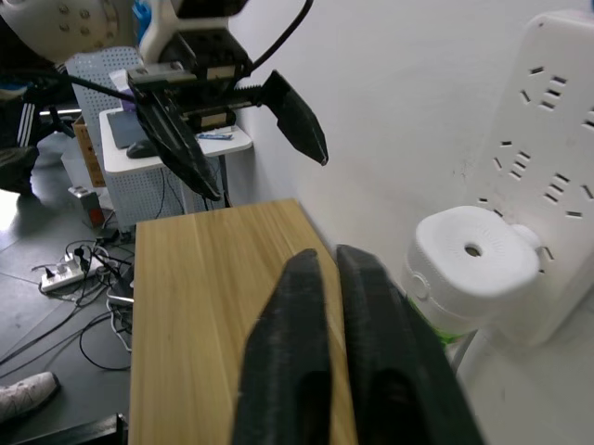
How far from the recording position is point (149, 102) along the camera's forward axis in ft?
0.67

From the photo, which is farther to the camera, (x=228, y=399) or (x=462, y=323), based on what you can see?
(x=228, y=399)

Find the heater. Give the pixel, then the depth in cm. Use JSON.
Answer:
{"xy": [472, 264], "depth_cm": 18.2}

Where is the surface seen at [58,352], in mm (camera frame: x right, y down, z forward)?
(-782, 435, 1171)

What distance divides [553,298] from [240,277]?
0.42 metres

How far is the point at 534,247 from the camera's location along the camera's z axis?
0.21 meters

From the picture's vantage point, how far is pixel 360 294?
0.07m

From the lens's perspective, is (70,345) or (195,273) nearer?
(195,273)

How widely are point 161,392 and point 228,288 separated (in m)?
0.17

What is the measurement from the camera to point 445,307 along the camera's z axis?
7.26 inches

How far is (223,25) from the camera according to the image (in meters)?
0.23

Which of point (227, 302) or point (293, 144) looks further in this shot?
point (227, 302)

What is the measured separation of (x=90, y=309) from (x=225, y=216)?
934mm

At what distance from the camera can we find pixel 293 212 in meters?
0.72

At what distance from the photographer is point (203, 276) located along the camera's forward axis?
1.829 ft

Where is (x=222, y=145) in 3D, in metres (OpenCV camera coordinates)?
(-0.207, -0.205, 0.996)

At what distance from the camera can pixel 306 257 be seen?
0.292ft

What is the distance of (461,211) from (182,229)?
1.830ft
